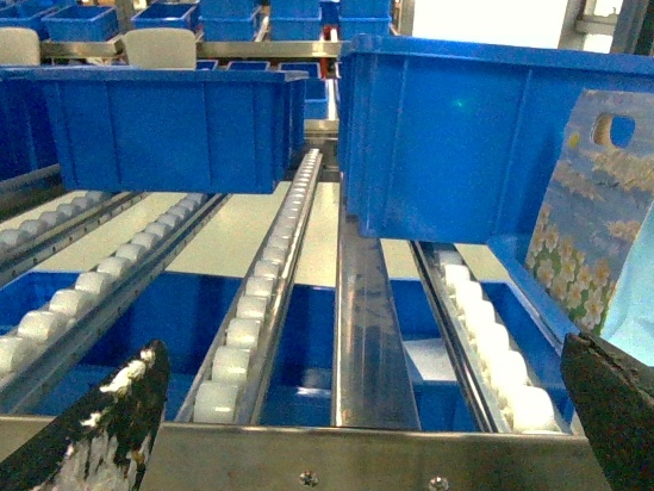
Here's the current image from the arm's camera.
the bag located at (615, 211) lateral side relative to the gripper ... Right
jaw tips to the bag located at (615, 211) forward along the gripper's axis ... 7 in
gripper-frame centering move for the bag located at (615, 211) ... Right 6 in; down 2 in
